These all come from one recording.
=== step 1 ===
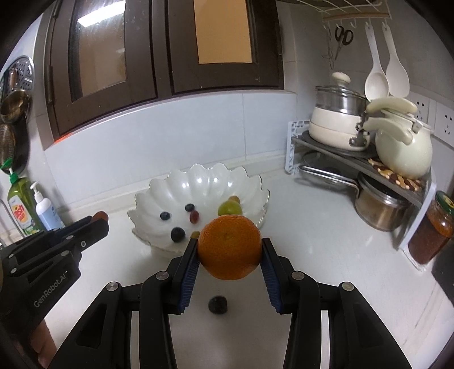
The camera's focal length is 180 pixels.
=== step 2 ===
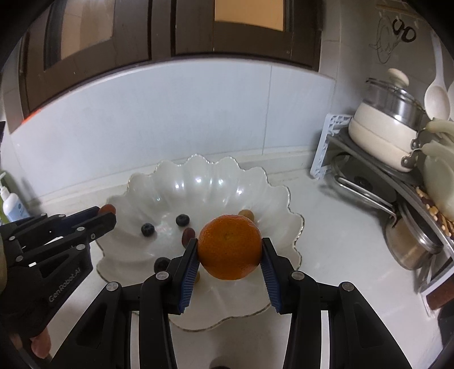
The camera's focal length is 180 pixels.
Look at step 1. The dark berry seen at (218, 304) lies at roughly 8.0 inches from the camera.
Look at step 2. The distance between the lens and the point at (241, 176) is 12.1 inches.
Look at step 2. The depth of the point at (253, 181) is 11.6 inches.
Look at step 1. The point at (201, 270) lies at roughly 10.8 inches from the camera.
